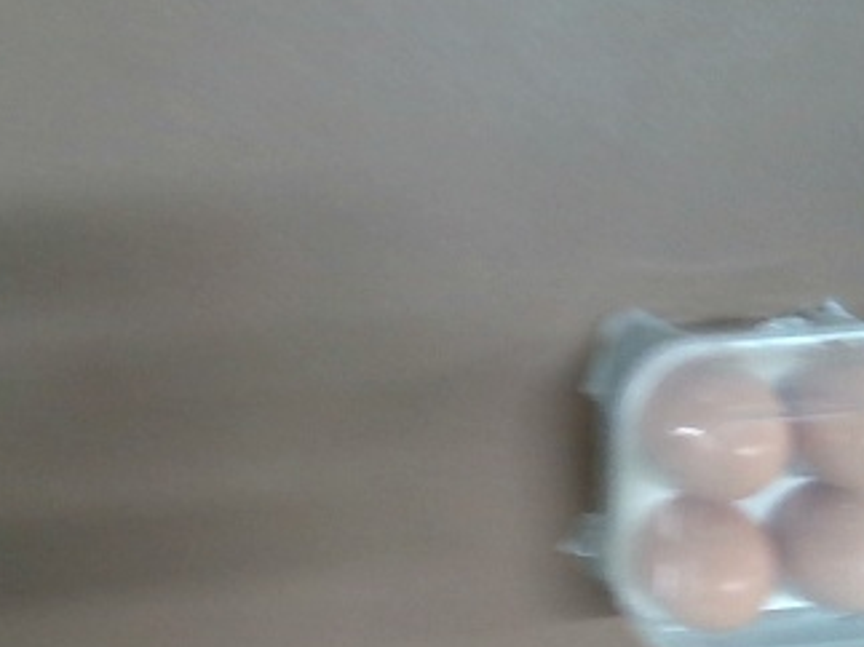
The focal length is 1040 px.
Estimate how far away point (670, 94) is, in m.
0.323
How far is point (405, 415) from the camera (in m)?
0.350
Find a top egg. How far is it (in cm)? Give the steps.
Position in the image: (712, 429)
Opposite edges: (672, 375), (762, 488)
Span in pixels = √((762 − 672)² + (488 − 375)²) = 144 px
Physical span ≈ 4.3 cm
Depth = focal length × physical span / span in pixels = 1040 × 4.3 / 144 = 31.1 cm
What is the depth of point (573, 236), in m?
0.335
